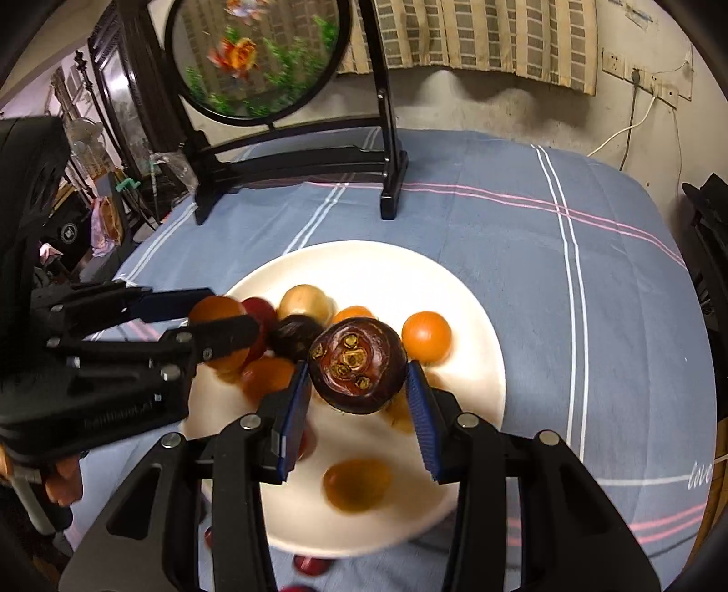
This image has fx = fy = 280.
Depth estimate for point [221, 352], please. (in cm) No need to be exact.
Roughly 12 centimetres.
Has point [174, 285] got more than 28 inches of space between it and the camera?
No.
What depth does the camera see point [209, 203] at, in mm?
Roughly 434 millimetres.
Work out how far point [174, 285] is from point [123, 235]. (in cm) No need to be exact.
Roughly 171 centimetres.
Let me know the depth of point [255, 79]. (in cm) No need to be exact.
Roughly 27 centimetres.
